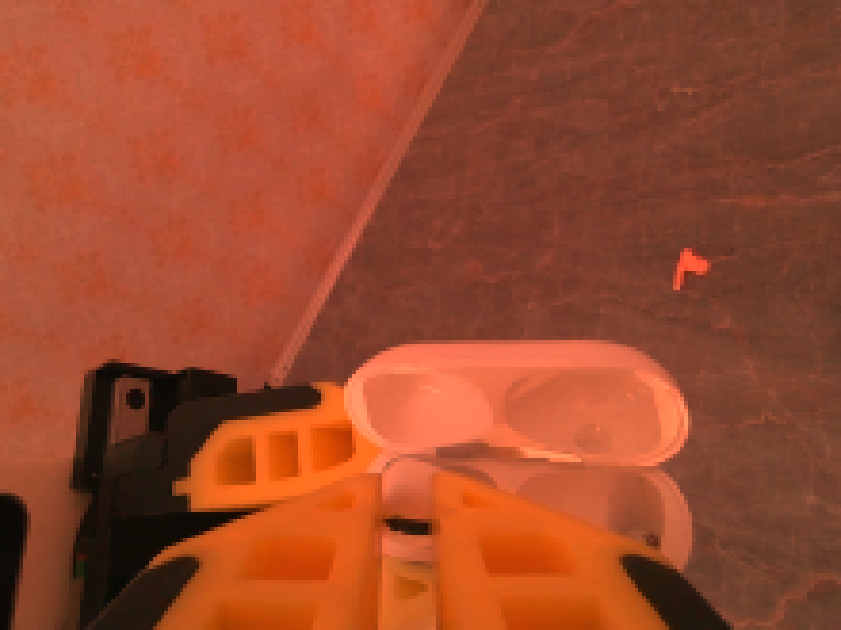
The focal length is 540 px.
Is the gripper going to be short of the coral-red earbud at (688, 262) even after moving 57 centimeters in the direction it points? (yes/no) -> No
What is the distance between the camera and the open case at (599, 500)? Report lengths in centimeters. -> 9.7
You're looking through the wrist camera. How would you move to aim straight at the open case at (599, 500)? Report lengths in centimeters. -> 3.5 to the right and 0.4 down
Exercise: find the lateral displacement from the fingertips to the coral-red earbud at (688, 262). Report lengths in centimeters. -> 21.3 to the right
